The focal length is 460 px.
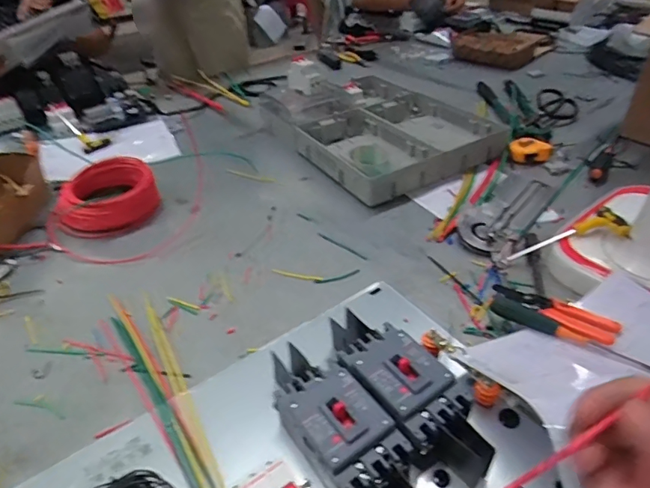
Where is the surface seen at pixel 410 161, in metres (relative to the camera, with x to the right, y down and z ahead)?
(0.172, -0.166, 0.914)

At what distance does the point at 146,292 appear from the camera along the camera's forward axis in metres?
0.705

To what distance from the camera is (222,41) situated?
1.631 meters

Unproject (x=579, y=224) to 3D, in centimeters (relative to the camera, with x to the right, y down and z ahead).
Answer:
(37.6, -2.9, 67.5)

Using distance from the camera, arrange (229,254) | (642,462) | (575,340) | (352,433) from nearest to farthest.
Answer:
(642,462), (352,433), (575,340), (229,254)

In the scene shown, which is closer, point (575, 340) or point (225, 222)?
point (575, 340)

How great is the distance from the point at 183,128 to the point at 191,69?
2.142 ft

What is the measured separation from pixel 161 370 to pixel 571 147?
896 mm

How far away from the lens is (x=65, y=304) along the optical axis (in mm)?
696

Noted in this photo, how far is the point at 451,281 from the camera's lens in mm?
679

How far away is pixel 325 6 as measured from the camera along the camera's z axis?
6.857 feet

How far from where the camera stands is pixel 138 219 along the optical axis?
0.859 m

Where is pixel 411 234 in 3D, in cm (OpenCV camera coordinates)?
(14.6, -1.6, 77.0)

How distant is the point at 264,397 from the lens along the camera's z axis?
52.9 cm

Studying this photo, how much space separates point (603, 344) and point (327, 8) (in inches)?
77.86

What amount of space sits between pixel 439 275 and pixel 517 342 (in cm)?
16.7

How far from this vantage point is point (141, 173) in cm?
87.9

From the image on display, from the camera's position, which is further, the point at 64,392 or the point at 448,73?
the point at 448,73

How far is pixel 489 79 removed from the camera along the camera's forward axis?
1.272 meters

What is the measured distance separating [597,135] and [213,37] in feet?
4.211

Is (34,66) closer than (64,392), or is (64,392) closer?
(64,392)

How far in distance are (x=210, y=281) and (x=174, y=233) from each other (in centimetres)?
14.6

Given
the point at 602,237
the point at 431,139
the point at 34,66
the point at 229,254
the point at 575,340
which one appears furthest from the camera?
the point at 34,66
